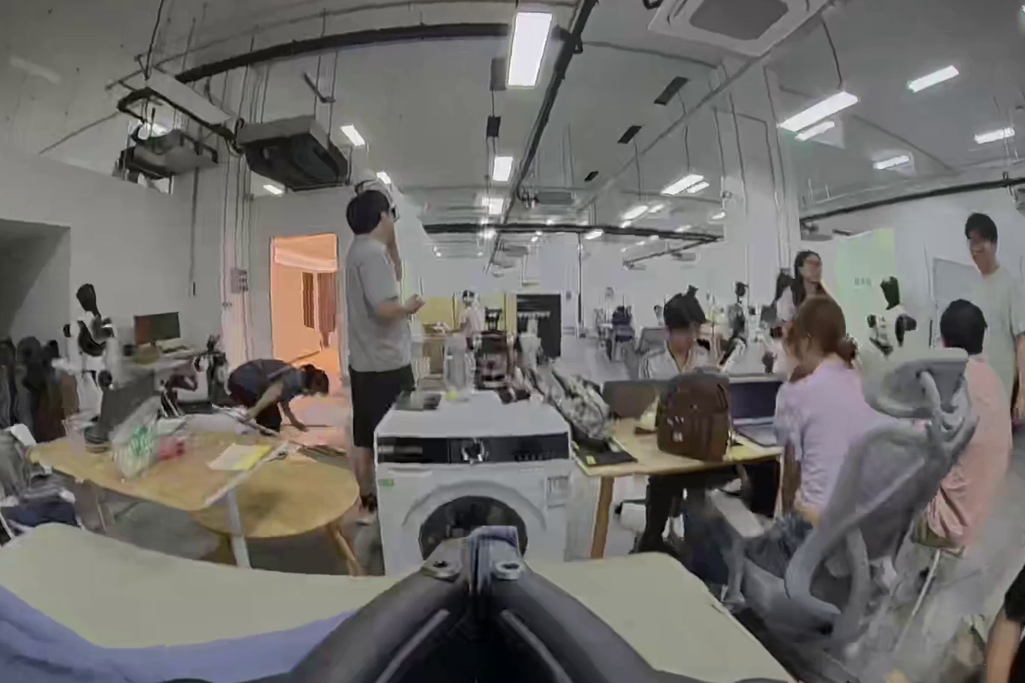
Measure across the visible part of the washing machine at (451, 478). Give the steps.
True size ~ 59.2 cm
Opposite edges: (377, 485), (574, 469)
Size in pixels = sqrt((574 - 377)**2 + (485 - 469)**2) = 198 px
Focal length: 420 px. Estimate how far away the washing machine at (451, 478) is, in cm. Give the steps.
Depth = focal length * true size / size in pixels = 420 * 59.2 / 198 = 125.6 cm
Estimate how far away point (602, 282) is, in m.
7.925
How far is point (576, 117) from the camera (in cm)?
721.4
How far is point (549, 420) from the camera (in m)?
1.304
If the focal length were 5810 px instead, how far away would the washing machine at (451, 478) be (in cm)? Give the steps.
Depth = focal length * true size / size in pixels = 5810 * 59.2 / 198 = 1737.1 cm
